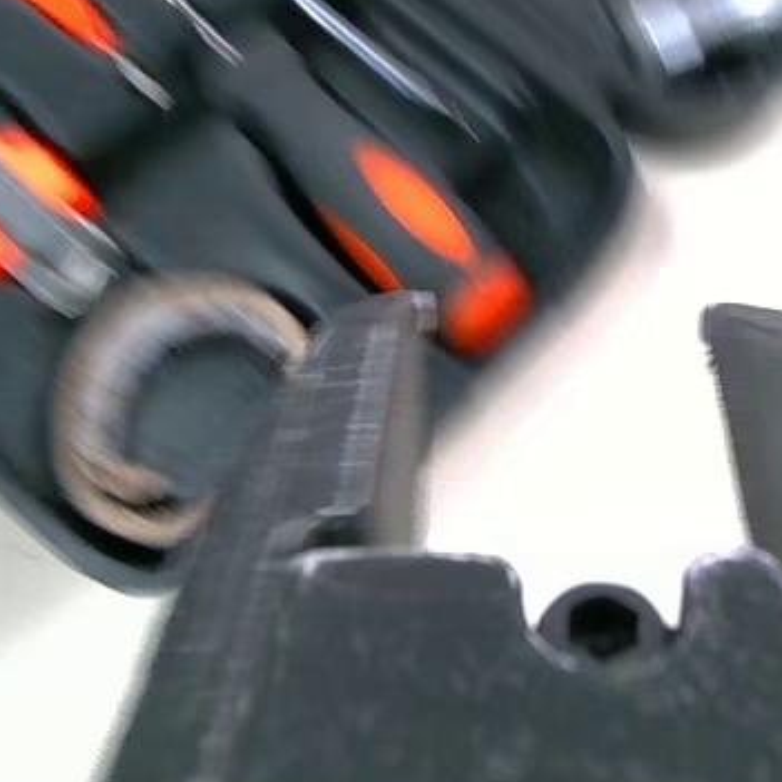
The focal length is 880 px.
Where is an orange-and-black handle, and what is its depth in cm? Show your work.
Location: (391, 214)
Endpoints: (243, 68), (509, 335)
Size in pixels = sqrt((509 - 243)^2 + (335 - 68)^2) = 377 px
Physical size: about 8.2 cm
Distance = focal length * physical size / size in pixels = 880 * 8.2 / 377 = 19.1 cm
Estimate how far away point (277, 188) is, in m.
0.183
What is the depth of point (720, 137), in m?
0.199
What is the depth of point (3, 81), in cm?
19.1
